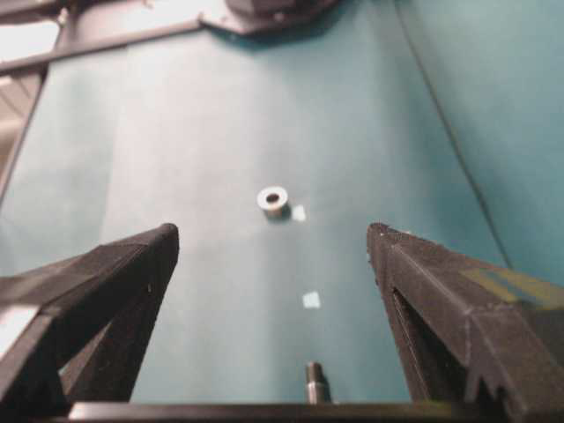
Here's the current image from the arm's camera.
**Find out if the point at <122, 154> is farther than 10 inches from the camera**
yes

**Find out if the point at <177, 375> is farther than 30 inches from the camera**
no

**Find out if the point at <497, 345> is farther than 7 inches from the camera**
no

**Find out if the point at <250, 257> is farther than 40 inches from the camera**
no

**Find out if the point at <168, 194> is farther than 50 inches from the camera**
no

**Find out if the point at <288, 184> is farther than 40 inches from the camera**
no

